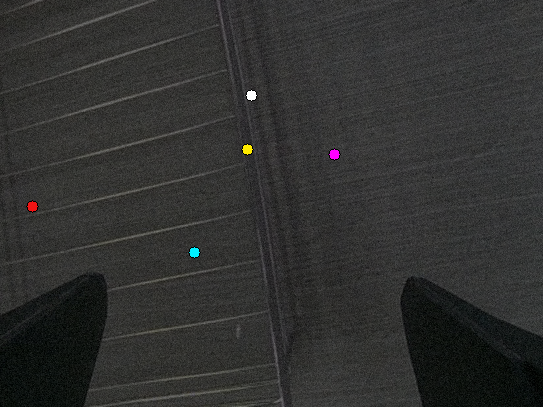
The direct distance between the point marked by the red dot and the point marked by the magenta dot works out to 222 millimetres.
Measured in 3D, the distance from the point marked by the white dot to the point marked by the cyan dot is 110 millimetres.
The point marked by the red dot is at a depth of 373 millimetres.
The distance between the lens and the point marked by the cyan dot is 340 millimetres.
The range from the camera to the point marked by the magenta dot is 324 millimetres.
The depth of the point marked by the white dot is 342 millimetres.
